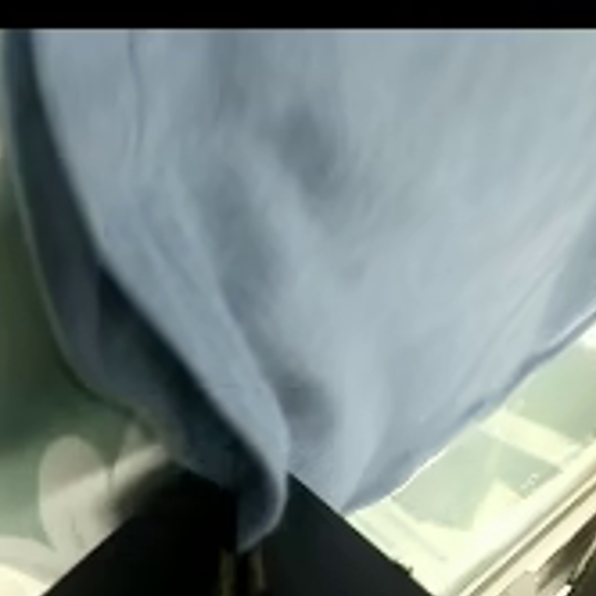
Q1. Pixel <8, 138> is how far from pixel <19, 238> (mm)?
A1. ~15 millimetres.

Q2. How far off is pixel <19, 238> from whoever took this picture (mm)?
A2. ~108 millimetres.

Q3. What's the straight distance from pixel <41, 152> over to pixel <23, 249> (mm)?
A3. ~14 millimetres.

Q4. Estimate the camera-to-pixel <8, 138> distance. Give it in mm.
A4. ~99 millimetres.

